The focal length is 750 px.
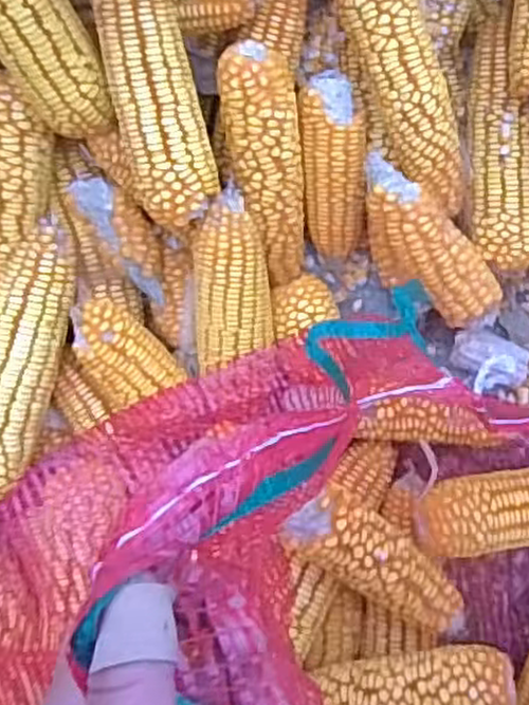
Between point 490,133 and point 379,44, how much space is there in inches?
3.80

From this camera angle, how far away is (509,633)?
53.6 cm

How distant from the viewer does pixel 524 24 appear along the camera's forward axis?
405mm

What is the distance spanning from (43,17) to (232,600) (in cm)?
31.5

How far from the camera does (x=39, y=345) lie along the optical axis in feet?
1.66

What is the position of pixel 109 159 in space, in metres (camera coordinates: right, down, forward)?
(-0.096, -0.125, 0.478)

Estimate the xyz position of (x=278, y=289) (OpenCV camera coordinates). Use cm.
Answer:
(1.2, -4.6, 51.5)

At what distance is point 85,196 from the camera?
494 millimetres

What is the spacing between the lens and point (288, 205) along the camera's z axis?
19.02 inches

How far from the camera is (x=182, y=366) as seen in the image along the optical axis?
1.779 ft

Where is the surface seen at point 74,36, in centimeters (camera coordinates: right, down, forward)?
(-10.4, -17.8, 41.3)

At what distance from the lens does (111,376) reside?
50.6cm

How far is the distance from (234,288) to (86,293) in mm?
116

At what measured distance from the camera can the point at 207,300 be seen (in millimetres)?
488

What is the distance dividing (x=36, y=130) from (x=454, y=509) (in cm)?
35.0

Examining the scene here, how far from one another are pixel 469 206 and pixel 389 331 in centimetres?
17.3

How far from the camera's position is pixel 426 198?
0.46 metres

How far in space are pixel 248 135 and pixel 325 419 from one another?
9.75 inches
